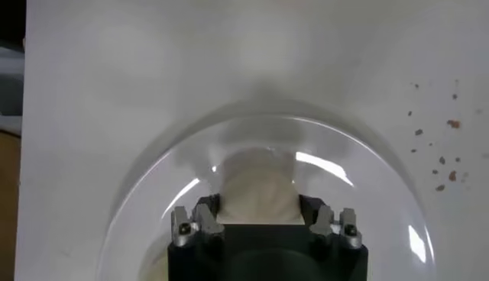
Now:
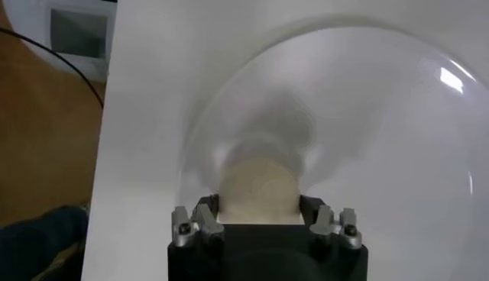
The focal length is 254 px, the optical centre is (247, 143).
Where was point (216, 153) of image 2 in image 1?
[137, 250]
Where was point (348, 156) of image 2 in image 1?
hidden
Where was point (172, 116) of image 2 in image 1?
[91, 217]
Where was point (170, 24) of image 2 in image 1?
[79, 127]
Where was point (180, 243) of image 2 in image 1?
on the gripper
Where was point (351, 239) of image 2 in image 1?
on the gripper
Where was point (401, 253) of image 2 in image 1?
out of view
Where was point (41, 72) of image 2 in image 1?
out of view
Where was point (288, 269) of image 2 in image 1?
on the gripper
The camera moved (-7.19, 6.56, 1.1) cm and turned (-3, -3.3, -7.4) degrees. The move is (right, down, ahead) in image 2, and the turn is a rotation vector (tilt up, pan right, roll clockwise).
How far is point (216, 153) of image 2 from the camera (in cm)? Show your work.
Match in image 1: (137, 250)
Lens distortion: small
Corrected for the turn = (137, 250) rotated by (3, 3.3, 7.4) degrees = (144, 219)
Parallax in x = 144 - 216 = -72 px
Pixels from centre = 144 - 247 = -103 px
Depth = (focal length * move right - pixels from centre * move ahead) / parallax = (254 * (-7.19) - (-103) * 1.1) / (-72) = (-1826.26 - (-113.3)) / (-72) = -1712.96 / (-72) = 23.8 cm
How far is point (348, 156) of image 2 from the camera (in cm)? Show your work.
Match in image 1: hidden, so can't triangulate
Depth by eye ≈ 24.5 cm
